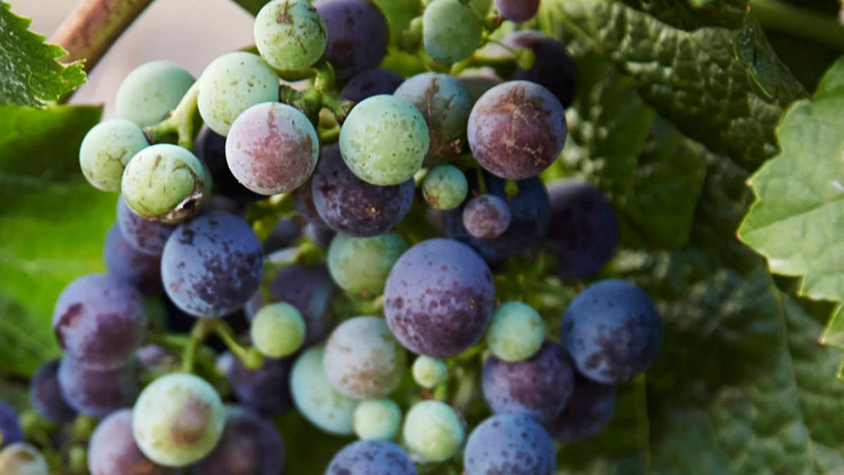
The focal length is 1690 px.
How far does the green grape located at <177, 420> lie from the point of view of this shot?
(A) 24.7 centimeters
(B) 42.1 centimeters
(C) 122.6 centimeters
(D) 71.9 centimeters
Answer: A
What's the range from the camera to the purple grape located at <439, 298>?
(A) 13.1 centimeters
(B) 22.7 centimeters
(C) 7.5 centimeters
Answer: B
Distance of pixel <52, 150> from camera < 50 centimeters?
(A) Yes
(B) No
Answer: A
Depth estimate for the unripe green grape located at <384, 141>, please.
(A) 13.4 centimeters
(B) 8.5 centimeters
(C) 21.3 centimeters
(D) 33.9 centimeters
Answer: C
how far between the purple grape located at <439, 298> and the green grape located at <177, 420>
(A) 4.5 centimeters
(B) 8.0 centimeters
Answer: A
